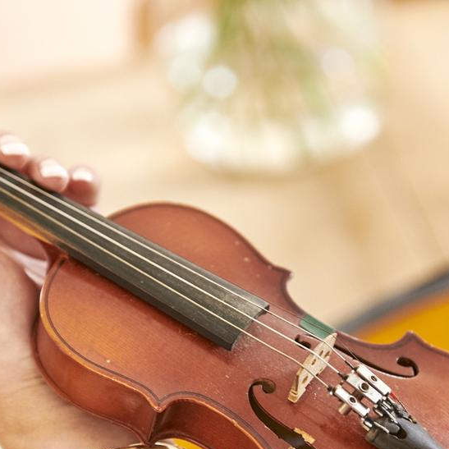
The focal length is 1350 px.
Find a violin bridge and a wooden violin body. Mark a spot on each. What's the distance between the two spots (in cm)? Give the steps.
Violin bridge: at (312, 367), depth ≈ 50.7 cm
Wooden violin body: at (226, 419), depth ≈ 50.1 cm
Offset across the image ≈ 3.7 cm
Depth offset = 50.7 − 50.1 = 0.6 cm
Total distance = √(offset across the image² + depth offset²) = √(3.7² + 0.6²) = 3.7 cm
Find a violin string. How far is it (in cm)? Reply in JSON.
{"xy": [158, 251], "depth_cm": 54.2}
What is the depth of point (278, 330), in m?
0.53
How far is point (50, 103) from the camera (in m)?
0.93
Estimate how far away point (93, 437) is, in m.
0.55
